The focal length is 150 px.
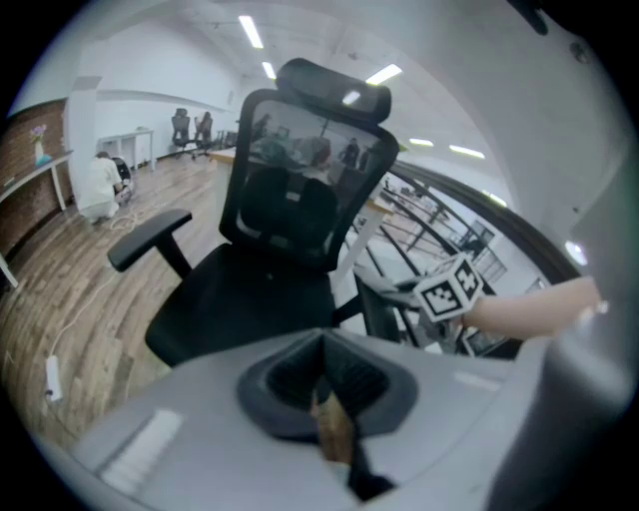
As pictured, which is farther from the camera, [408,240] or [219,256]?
[408,240]

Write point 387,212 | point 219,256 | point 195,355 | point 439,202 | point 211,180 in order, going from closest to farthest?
point 195,355 < point 219,256 < point 387,212 < point 439,202 < point 211,180

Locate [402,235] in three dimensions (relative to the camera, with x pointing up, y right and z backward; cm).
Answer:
(35.5, 138.6, -230.9)

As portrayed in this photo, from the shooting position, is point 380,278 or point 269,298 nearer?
point 380,278

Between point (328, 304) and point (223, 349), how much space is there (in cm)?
34.7

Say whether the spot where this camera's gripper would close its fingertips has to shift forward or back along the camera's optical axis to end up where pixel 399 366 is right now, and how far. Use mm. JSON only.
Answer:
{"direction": "back", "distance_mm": 58}

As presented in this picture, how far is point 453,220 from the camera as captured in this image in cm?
229.8

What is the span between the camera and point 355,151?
1.324 feet

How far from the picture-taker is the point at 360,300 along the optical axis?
32.7 centimetres

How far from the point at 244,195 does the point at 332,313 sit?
494mm

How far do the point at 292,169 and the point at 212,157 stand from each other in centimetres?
32.4

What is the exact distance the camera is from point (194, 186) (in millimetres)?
1647

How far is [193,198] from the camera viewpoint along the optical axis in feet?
4.682

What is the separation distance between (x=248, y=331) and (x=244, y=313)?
53 millimetres

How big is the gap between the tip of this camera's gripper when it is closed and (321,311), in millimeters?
390

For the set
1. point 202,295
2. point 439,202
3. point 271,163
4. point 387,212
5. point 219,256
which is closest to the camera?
point 202,295

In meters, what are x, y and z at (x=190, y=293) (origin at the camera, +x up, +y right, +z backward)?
(-0.107, -0.367, -0.341)

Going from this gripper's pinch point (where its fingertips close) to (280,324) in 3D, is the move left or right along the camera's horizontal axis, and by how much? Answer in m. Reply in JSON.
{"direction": "left", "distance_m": 0.120}

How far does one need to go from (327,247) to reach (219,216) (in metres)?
0.506

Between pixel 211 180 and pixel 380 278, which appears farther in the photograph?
pixel 211 180

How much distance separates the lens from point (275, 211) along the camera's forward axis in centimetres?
47.1

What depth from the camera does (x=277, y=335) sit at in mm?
368

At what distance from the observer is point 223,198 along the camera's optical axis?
544 millimetres

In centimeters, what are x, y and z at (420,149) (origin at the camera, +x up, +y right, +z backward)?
(381.8, 359.0, -406.8)

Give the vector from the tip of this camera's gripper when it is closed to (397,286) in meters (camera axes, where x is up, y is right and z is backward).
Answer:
(-0.017, 0.170, -0.206)

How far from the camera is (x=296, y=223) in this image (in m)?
0.492

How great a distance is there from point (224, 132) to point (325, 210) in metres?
5.556
